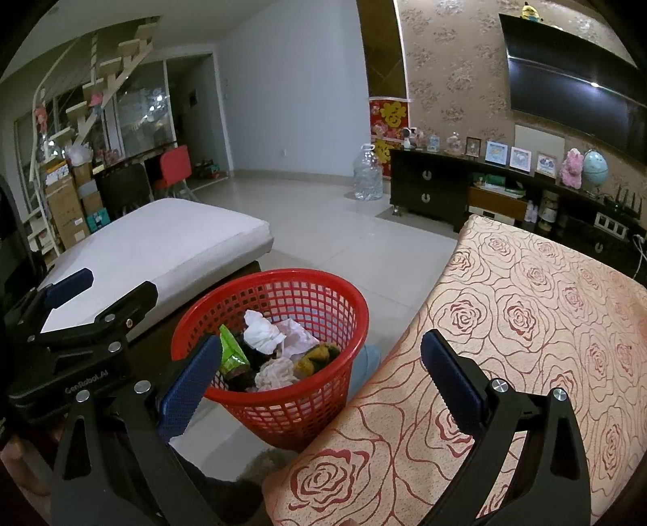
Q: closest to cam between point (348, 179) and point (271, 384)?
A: Point (271, 384).
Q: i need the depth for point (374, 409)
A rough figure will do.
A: 215 mm.
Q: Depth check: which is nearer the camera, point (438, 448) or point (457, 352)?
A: Point (438, 448).
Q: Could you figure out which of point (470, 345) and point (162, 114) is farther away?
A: Point (162, 114).
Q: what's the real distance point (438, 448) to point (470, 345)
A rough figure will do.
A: 140 mm.
